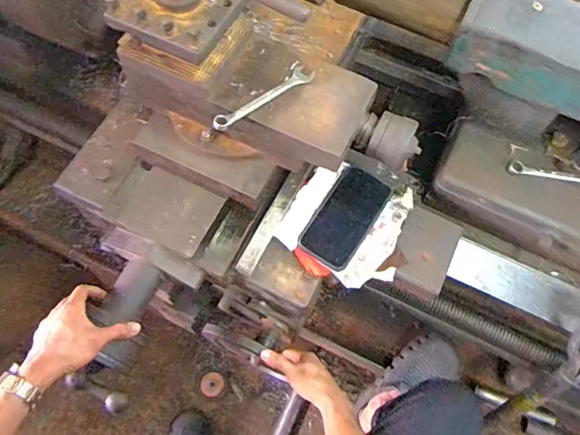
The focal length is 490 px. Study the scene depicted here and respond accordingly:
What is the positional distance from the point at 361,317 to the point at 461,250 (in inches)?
17.30

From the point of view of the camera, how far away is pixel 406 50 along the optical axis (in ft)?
3.104

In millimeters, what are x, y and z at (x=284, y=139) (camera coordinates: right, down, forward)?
(-8, -107, 678)

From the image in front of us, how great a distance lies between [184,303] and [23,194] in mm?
678

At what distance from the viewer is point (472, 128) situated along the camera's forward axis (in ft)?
2.396

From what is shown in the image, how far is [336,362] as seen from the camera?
1480mm

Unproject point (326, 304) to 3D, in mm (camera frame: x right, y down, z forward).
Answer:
(90, 213, 1207)

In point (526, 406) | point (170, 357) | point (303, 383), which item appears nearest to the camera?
point (303, 383)

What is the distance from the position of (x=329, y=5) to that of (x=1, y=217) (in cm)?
100.0

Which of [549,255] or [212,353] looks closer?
[549,255]

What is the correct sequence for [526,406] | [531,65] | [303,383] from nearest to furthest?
[531,65], [303,383], [526,406]

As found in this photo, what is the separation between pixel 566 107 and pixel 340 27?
38.0 centimetres

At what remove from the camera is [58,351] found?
583 mm

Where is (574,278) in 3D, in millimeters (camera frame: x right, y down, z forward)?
(449, 97, 774)

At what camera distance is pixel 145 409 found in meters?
1.431

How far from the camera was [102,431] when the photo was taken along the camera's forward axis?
1.399 meters

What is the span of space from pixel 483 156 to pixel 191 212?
1.476 feet

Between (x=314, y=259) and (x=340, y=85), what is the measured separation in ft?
0.823

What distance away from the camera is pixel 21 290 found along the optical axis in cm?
152.9

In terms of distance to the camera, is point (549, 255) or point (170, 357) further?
point (170, 357)

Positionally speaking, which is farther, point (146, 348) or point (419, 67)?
point (146, 348)

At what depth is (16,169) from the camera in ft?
4.104

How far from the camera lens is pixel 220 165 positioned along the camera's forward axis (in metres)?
0.725
